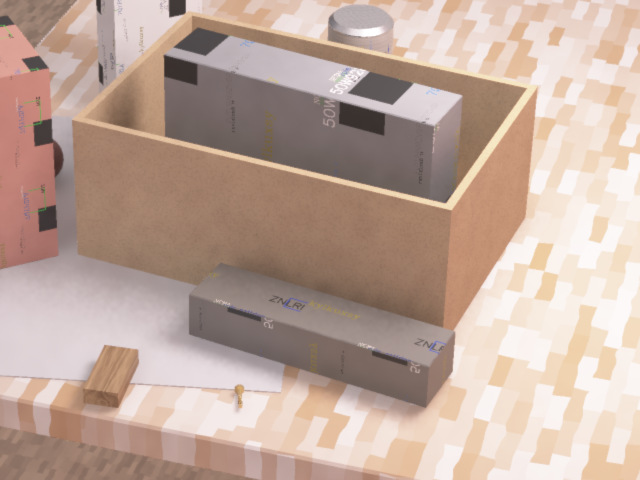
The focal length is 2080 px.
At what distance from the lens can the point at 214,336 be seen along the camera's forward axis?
1.520 meters

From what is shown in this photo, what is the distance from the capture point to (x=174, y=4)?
1775mm

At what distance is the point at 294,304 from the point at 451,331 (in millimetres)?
116

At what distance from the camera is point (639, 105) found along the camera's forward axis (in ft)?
6.054

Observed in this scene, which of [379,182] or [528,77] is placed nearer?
[379,182]

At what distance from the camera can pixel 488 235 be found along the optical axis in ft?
5.178

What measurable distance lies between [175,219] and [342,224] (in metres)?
0.138

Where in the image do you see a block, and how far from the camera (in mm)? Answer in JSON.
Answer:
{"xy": [111, 376], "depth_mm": 1465}

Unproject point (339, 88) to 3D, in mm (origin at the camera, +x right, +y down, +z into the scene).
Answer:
(14, -110, 1516)

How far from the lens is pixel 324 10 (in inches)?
78.18

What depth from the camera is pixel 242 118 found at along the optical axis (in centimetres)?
154.9

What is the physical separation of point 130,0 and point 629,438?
1.938 feet

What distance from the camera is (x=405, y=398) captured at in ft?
4.817

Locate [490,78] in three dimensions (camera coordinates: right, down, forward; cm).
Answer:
(13.3, -12.6, 162.5)

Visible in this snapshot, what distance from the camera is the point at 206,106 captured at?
155.9 centimetres

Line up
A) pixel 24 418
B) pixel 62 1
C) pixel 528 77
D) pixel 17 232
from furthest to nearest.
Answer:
pixel 62 1 → pixel 528 77 → pixel 17 232 → pixel 24 418

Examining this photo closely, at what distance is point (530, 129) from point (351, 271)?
0.207m

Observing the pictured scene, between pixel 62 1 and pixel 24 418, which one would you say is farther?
pixel 62 1
